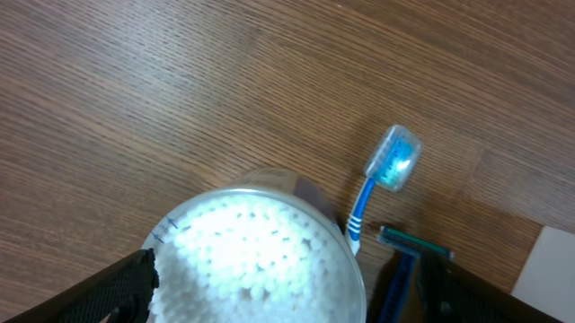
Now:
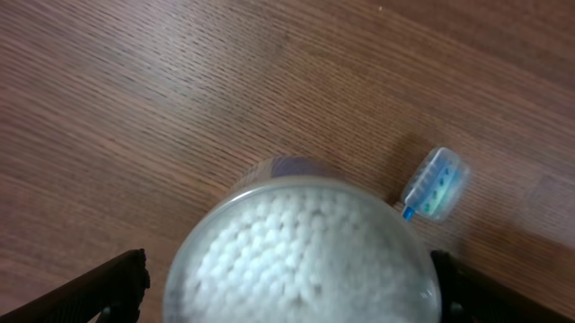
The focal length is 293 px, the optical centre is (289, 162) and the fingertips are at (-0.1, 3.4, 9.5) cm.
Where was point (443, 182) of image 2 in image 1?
[397, 155]
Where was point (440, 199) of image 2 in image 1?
[397, 171]
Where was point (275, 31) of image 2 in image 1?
[248, 25]
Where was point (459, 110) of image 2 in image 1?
[410, 93]
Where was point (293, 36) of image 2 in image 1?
[264, 29]
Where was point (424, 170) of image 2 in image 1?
[382, 146]
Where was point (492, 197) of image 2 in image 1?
[443, 170]
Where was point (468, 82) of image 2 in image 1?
[417, 68]
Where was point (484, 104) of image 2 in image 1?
[431, 88]
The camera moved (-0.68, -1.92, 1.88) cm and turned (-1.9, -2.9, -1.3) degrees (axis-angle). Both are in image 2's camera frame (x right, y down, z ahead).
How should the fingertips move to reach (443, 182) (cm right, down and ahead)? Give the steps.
In image 1: (397, 155)
Lens distortion: small
With the camera's turn undone = (397, 155) rotated by (1.9, 2.9, 1.3) degrees = (415, 148)
Disparity in y = 148 − 182 = -34 px
Pixels from centre = 148 − 162 = -14 px
Depth = (focal length × move down − pixels from centre × move ahead) ÷ disparity = (293 × (-1.92) − (-14) × 1.88) ÷ (-34) = (-562.56 − (-26.32)) ÷ (-34) = -536.24 ÷ (-34) = 15.8 cm
Right of the camera = (x − centre x) × depth ÷ focal length = (443 − 289) × 15.8 ÷ 293 = 8.3 cm
Down from the camera = (y − centre y) × depth ÷ focal length = (182 − 162) × 15.8 ÷ 293 = 1.1 cm
Offset = (right, down, depth) − fingertips = (8.3, 1.1, 15.8) − (-0.1, 3.4, 9.5) = (8.4, -2.3, 6.3) cm
Is that point where the fingertips would close? no
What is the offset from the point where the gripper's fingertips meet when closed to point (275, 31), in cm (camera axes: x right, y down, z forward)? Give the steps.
In image 1: (248, 25)
Lens distortion: small
With the camera's turn undone = (248, 25) rotated by (1.9, 2.9, 1.3) degrees = (266, 13)
Disparity in y = 13 − 31 = -18 px
Pixels from centre = 13 − 162 = -149 px
Depth = (focal length × move down − pixels from centre × move ahead) ÷ disparity = (293 × (-1.92) − (-149) × 1.88) ÷ (-18) = (-562.56 − (-280.12)) ÷ (-18) = -282.44 ÷ (-18) = 15.7 cm
Right of the camera = (x − centre x) × depth ÷ focal length = (275 − 289) × 15.7 ÷ 293 = -0.8 cm
Down from the camera = (y − centre y) × depth ÷ focal length = (31 − 162) × 15.7 ÷ 293 = -7.0 cm
Offset = (right, down, depth) − fingertips = (-0.8, -7.0, 15.7) − (-0.1, 3.4, 9.5) = (-0.7, -10.4, 6.2) cm
Is that point where the fingertips would close? no
